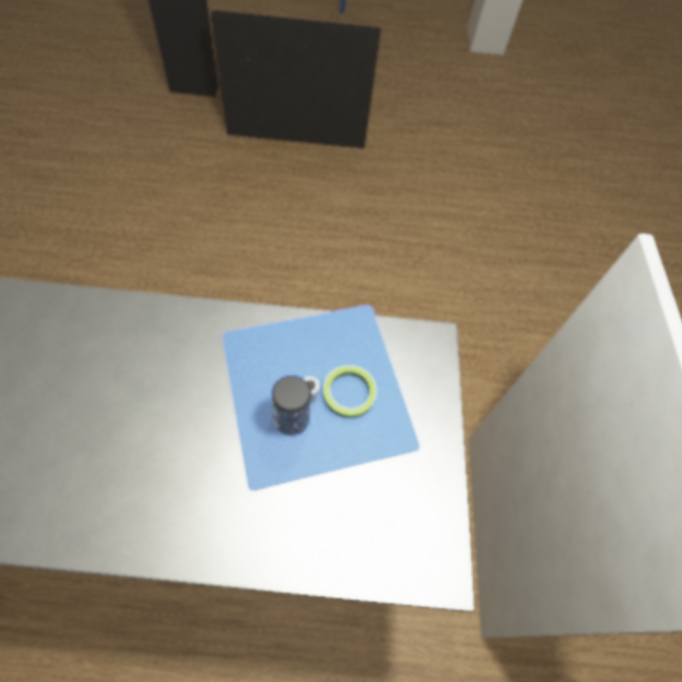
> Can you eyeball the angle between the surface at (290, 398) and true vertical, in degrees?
roughly 89 degrees
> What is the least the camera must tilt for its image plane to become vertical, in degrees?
roughly 60 degrees
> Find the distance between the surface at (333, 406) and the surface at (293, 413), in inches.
roughly 4.8 in
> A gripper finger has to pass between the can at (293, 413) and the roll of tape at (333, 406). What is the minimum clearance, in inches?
roughly 1.4 in
